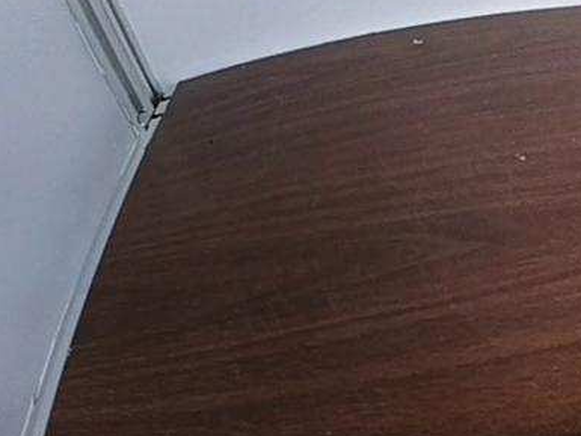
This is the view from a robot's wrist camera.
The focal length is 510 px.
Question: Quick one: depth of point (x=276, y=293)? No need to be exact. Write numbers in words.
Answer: Twenty-two centimetres.

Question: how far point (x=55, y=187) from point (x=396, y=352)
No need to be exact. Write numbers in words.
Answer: Twenty-six centimetres.

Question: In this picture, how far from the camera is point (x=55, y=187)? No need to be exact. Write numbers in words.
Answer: Thirty-three centimetres.

